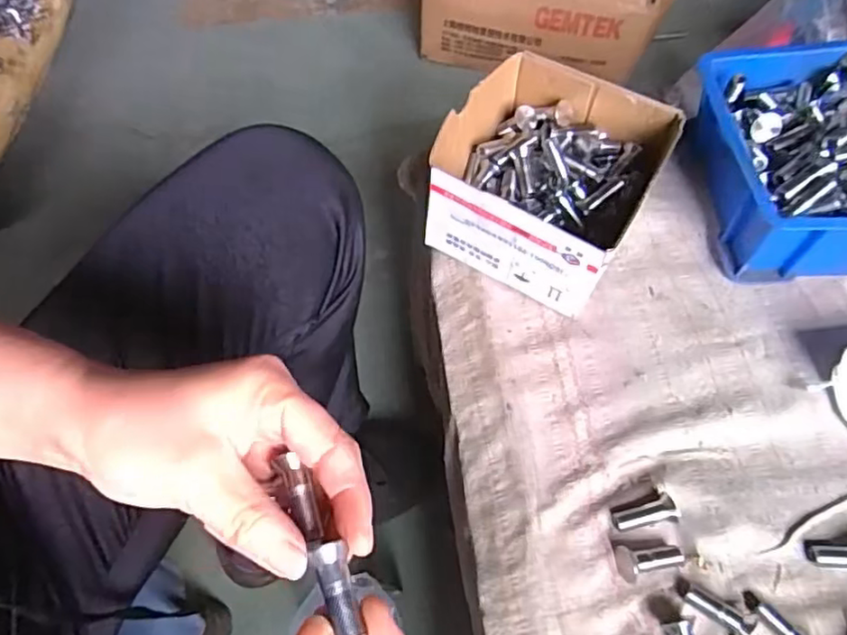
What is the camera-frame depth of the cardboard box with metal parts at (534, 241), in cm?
45.1
